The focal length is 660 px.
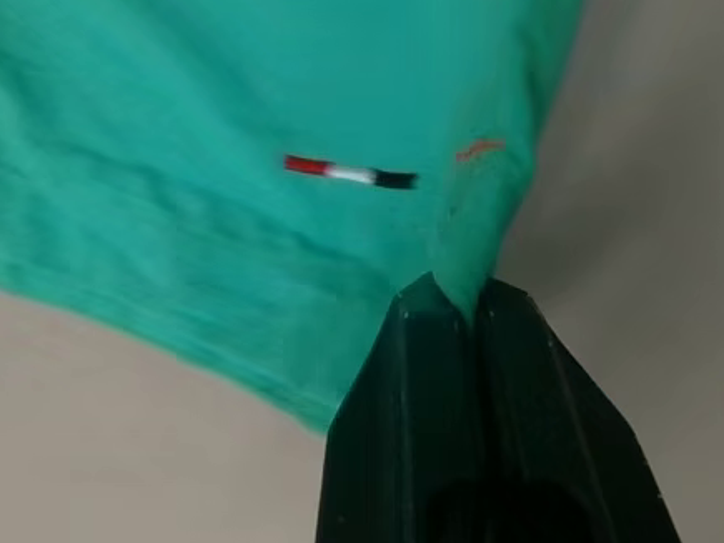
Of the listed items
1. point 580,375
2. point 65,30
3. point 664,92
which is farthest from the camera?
point 65,30

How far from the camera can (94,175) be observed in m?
0.155

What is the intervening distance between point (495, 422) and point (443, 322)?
14mm

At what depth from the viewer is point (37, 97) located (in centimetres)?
15.7

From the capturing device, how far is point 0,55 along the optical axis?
0.518ft

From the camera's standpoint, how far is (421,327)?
75mm

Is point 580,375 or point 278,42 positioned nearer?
point 580,375

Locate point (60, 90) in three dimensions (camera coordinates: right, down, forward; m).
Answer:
(-0.071, -0.043, 0.156)

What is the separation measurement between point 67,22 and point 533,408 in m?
0.143

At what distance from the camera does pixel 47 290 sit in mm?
161

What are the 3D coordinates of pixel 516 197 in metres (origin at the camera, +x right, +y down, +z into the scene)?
(0.022, -0.011, 0.093)

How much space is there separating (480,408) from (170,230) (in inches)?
3.96

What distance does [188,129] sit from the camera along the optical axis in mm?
147

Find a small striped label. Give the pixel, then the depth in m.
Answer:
(348, 174), 0.133 m

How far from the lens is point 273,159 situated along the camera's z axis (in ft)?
0.458

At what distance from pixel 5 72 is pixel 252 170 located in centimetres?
6.9

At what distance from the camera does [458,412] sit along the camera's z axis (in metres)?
0.065

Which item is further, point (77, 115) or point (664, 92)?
point (77, 115)
